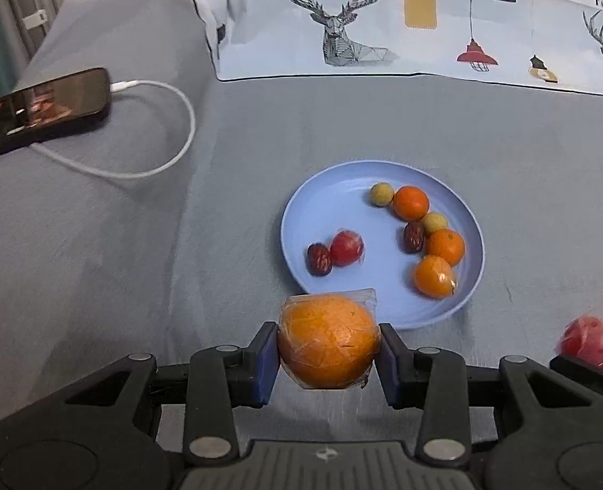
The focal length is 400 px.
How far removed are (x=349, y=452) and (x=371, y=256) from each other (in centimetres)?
32.8

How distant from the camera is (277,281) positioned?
37.2 centimetres

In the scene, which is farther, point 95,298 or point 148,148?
point 148,148

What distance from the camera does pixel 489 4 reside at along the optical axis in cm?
57.7

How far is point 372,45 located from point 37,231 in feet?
1.923

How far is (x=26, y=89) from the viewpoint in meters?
0.276

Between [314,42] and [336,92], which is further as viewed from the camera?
[314,42]

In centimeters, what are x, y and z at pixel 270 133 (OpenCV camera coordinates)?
(-4.1, -14.3, 49.7)

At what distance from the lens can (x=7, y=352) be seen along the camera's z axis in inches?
7.06

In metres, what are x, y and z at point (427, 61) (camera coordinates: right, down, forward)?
(0.210, -0.313, 0.601)

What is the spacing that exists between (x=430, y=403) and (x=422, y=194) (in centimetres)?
35.0

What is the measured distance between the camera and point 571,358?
5.84 inches

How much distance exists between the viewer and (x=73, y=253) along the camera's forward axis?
0.232m

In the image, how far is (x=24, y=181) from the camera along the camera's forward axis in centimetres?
23.6

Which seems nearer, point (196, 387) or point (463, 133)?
point (196, 387)

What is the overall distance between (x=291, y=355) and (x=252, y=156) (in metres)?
0.377

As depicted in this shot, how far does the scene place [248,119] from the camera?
0.515 m

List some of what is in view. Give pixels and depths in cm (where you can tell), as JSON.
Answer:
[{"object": "deer-print pillowcase", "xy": [449, 13], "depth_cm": 59.3}, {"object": "light blue plate", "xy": [336, 194], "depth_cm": 42.0}, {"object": "white charging cable", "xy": [192, 123]}, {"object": "black phone", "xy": [29, 112], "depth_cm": 25.8}, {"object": "large plastic-wrapped orange", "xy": [328, 342], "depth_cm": 12.5}]
